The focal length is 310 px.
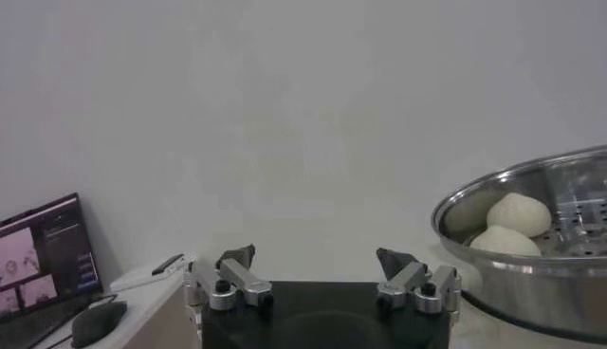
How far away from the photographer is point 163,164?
2.468ft

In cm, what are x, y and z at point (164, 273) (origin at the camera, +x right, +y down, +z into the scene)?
(-30.0, 20.3, 67.3)

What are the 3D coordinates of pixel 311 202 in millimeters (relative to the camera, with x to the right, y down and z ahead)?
(18, 52, 722)

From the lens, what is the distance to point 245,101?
71.5cm

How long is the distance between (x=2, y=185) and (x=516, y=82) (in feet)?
4.120

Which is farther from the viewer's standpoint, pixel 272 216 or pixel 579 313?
pixel 272 216

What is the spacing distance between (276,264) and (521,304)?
0.543 meters

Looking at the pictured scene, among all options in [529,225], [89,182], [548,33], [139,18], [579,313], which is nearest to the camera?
[579,313]

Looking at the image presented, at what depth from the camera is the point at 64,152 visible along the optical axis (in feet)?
2.553

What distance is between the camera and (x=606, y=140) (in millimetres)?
643

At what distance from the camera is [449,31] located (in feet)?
2.121

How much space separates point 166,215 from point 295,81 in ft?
1.469

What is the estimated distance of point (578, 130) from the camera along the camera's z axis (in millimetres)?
644

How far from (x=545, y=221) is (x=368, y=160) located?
1.149 feet

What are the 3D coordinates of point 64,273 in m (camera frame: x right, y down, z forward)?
(-0.592, 0.232, 0.766)

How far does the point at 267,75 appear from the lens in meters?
0.703

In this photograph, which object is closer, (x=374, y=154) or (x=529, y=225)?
(x=529, y=225)

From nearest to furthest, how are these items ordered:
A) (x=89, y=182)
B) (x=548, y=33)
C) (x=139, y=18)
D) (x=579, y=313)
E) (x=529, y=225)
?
(x=579, y=313) → (x=529, y=225) → (x=548, y=33) → (x=139, y=18) → (x=89, y=182)

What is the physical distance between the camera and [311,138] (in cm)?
70.7

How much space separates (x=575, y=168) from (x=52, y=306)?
1.095m

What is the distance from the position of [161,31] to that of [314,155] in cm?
45.7

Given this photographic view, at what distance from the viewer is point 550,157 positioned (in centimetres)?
45.4

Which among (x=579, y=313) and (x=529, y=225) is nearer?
(x=579, y=313)
